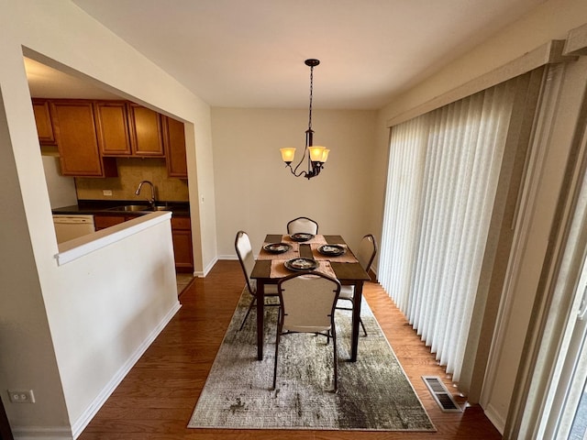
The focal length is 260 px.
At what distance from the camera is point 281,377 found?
2.08 meters

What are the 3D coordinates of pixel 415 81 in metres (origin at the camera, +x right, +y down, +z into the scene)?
(1.25, -1.42, 2.66)

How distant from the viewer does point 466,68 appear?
1.94 meters

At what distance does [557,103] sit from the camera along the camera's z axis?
131cm

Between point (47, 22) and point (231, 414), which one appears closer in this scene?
point (47, 22)

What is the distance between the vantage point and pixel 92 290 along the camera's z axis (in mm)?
1754

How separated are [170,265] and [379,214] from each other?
2.89 meters

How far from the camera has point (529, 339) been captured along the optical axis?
4.63ft

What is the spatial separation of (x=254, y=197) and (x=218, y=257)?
50.3 inches

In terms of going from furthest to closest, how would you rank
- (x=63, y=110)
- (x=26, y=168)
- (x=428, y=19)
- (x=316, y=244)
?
(x=63, y=110) > (x=316, y=244) > (x=428, y=19) > (x=26, y=168)

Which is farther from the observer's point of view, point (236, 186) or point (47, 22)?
point (236, 186)

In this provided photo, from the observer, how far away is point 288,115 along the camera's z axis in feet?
13.6

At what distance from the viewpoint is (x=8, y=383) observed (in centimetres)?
152

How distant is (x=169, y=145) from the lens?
12.6 ft

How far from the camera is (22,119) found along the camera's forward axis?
1.26 meters

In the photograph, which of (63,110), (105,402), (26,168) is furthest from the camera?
(63,110)

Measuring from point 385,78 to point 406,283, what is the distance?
2.20m

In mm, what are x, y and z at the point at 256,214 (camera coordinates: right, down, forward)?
(-639, -87, 4473)

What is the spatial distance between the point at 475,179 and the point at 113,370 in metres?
3.00

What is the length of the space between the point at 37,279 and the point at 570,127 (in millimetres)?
2767

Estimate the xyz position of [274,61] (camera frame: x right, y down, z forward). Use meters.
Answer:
(-0.16, -1.36, 2.23)

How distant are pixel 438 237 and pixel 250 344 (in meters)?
1.98

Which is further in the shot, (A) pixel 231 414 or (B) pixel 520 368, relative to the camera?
(A) pixel 231 414
